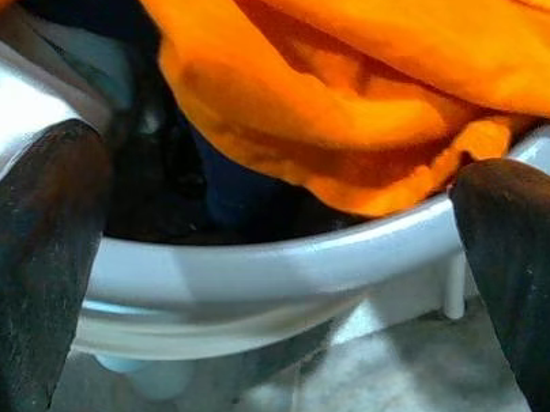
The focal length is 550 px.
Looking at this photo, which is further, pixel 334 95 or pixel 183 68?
pixel 334 95

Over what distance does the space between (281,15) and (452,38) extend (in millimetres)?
44

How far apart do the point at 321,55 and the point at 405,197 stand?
0.047 m

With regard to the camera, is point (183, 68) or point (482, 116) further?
point (482, 116)

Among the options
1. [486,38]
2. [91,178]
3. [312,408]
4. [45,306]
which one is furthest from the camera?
[312,408]

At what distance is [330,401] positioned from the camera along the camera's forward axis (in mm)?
666

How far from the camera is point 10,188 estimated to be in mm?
75

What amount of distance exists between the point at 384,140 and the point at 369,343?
0.578 metres

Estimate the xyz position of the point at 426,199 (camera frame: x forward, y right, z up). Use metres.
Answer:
(0.155, 0.041, 0.002)

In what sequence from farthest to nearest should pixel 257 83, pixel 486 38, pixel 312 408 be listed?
pixel 312 408 → pixel 486 38 → pixel 257 83

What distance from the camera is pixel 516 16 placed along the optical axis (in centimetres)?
15.1

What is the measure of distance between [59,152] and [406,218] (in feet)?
0.308

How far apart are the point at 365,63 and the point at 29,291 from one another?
102 mm

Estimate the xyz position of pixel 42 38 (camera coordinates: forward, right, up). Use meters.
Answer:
(0.176, -0.077, 0.055)

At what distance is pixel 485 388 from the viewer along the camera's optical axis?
0.679m

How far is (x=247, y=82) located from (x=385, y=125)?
0.041 m

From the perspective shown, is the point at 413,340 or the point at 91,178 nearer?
the point at 91,178

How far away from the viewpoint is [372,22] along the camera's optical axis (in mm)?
130

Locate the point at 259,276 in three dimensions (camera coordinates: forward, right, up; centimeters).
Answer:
(14.3, -0.4, -1.8)

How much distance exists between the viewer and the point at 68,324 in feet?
0.280

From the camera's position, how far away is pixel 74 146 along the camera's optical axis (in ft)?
0.294

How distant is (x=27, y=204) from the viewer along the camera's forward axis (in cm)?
7.2

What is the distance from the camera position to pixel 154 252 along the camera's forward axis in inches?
5.44
